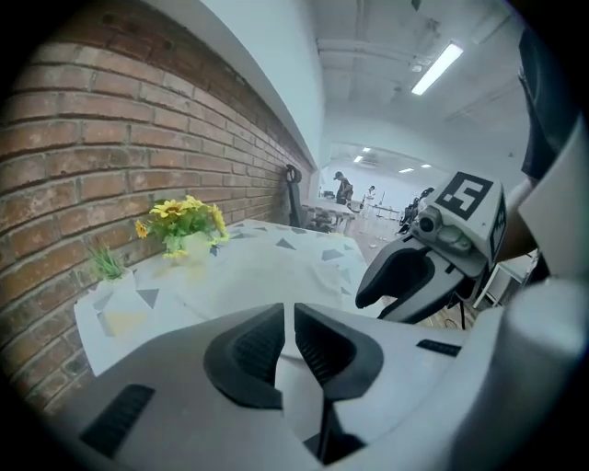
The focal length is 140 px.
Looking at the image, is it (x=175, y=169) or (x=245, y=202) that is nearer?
(x=175, y=169)

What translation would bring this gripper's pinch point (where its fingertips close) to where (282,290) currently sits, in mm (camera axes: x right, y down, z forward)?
(-23, 63, 173)

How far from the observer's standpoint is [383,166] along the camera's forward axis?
11.476 ft

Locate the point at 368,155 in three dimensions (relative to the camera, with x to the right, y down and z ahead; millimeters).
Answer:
(2382, -2462, 3528)

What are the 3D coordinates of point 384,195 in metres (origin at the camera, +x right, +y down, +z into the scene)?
(2.948, -1.267, 3.764)

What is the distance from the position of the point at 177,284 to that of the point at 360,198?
15.476 ft

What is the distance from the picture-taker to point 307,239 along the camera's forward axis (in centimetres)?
58.7

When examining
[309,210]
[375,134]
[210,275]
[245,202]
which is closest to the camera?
[210,275]

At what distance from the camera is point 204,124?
35.6cm

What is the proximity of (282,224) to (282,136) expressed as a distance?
2.800ft

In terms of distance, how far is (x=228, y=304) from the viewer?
0.225 metres

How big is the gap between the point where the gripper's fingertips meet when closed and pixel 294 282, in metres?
0.208

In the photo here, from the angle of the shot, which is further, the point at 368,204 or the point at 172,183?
the point at 368,204

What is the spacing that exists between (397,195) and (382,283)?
4939mm

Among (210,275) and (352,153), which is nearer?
(210,275)

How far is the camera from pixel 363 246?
2724 millimetres

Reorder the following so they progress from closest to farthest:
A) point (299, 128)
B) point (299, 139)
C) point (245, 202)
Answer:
point (245, 202), point (299, 128), point (299, 139)

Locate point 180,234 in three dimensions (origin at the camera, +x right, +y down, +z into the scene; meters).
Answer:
(-0.253, -0.004, 0.272)

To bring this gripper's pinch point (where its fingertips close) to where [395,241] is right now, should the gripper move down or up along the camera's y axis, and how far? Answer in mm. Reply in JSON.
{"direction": "up", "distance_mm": 46}

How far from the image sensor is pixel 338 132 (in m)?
2.425

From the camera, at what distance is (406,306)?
0.095m

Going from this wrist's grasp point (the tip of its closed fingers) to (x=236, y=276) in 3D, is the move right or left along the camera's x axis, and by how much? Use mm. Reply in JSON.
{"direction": "left", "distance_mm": 135}

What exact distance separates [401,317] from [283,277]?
10.33 inches

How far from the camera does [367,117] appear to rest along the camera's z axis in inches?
82.94

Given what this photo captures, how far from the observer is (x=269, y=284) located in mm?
295

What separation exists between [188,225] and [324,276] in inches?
14.21

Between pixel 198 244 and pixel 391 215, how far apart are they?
473.7 cm
